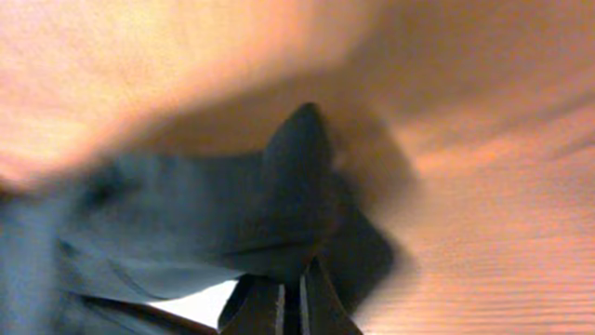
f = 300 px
The image puts pixel <577, 182> at a depth of 17 centimeters.
As far as I can tell, pixel <178, 242> is 20 centimeters from the camera.
The distance between the lens and pixel <28, 112> is 20 centimeters.
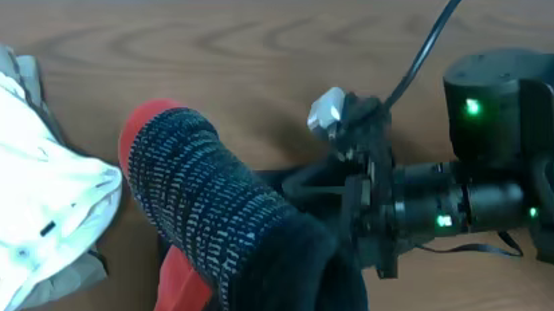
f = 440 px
The image puts pixel <2, 73> at a depth of 42 centimeters.
As far as I can tell, pixel <507, 255> is 51 centimeters from the camera.
The distance between the lens and pixel <18, 12> is 55 centimeters.
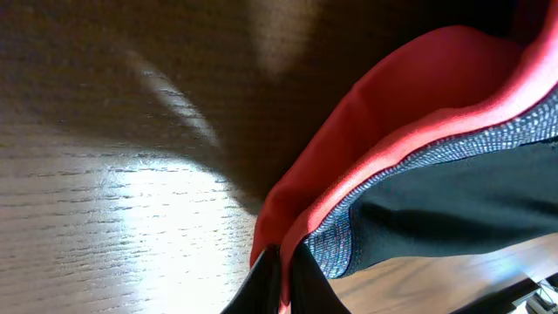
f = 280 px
The image puts pixel <452, 131> at a depth of 8 centimeters.
As far as I can tell, pixel <33, 223> is 8 centimeters from the camera.
The distance between the lens and pixel <541, 79> is 8 centimeters.
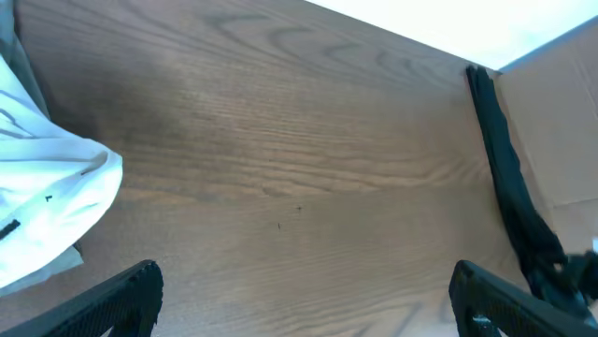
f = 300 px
The image puts pixel <467, 87> at a depth of 79 centimeters.
As far as I can tell, pixel <356, 198> is 46 centimeters from the camera.
The distance between the lens and pixel <535, 102> is 85 centimeters.
